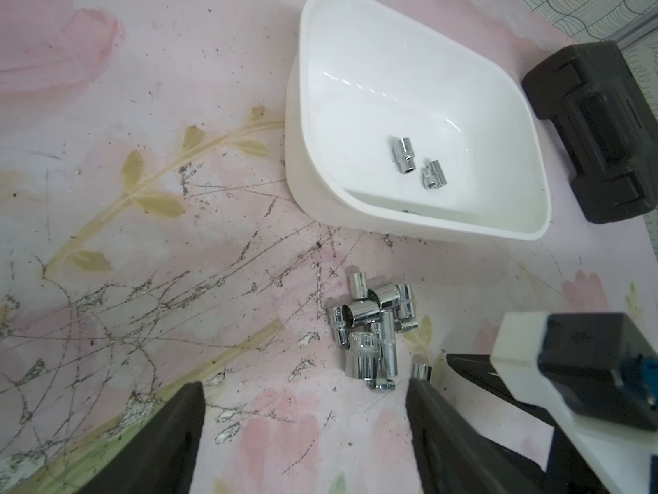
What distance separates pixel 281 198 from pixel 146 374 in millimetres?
136

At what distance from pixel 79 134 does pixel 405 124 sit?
0.887ft

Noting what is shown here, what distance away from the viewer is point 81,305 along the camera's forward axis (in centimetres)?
14.0

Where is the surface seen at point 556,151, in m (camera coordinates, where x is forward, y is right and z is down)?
(0.434, 0.331, -0.132)

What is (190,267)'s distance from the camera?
17.0 centimetres

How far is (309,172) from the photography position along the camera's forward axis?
0.163 meters

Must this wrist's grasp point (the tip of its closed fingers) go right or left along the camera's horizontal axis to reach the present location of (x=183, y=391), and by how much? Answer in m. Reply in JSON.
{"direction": "left", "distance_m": 0.038}

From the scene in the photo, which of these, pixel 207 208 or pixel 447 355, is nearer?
pixel 207 208

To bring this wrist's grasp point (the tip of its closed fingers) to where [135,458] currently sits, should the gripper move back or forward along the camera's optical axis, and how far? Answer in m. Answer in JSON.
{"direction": "back", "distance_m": 0.035}

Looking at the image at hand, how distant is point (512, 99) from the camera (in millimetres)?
279

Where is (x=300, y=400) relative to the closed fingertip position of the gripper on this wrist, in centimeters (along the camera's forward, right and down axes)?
(9.0, -1.2, 4.8)

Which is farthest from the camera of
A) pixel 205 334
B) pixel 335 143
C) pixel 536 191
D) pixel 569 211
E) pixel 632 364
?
pixel 569 211

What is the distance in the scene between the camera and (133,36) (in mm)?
181

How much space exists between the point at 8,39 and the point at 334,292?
25.6 cm

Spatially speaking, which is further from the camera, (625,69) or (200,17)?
(625,69)

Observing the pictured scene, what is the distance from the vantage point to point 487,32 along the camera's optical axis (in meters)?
0.415

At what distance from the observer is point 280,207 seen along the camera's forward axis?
0.684 ft

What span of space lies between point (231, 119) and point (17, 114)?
123 mm

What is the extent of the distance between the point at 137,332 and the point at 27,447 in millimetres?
62

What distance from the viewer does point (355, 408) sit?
0.204m

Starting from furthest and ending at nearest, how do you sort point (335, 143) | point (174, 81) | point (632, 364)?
point (335, 143)
point (174, 81)
point (632, 364)

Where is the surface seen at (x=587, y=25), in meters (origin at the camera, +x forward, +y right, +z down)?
(0.580, 0.505, -0.407)

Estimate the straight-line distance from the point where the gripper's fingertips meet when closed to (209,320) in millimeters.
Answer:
100

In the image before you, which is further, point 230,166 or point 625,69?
point 625,69

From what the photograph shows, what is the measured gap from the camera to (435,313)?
0.258m

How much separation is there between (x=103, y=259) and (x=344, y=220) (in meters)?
0.150

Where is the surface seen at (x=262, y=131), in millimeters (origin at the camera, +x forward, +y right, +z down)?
(214, -54, -86)
